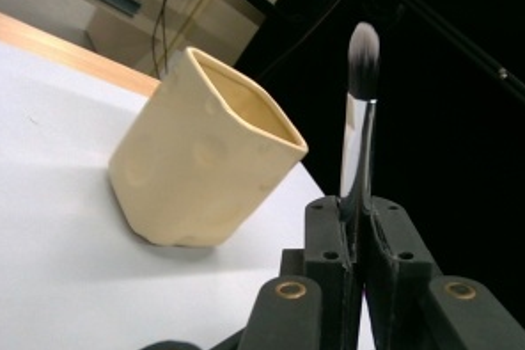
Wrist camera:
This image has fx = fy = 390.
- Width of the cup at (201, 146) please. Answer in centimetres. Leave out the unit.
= 9.8
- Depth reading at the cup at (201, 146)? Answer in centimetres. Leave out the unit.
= 21.5
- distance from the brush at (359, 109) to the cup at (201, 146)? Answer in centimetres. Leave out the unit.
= 14.6
